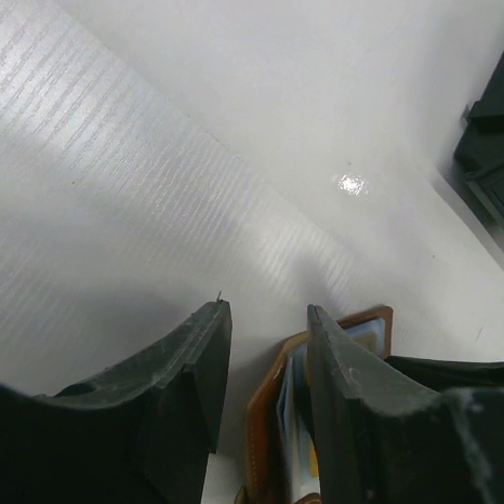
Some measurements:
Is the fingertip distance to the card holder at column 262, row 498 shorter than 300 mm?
yes
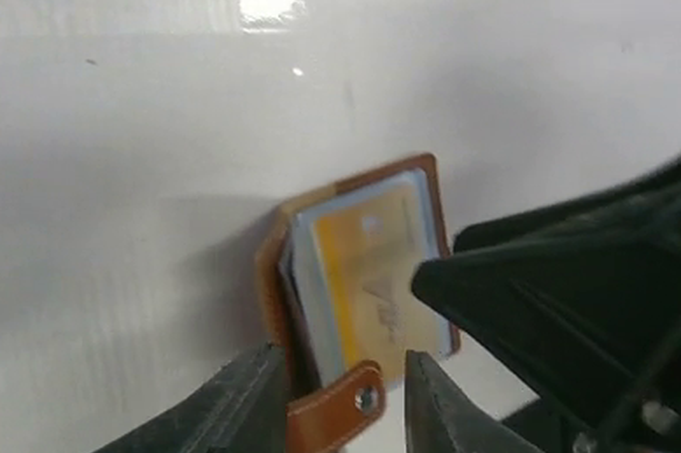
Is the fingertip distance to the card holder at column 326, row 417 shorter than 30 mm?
no
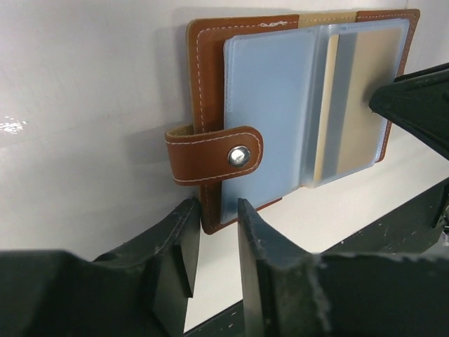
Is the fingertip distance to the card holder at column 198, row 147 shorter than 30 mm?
no
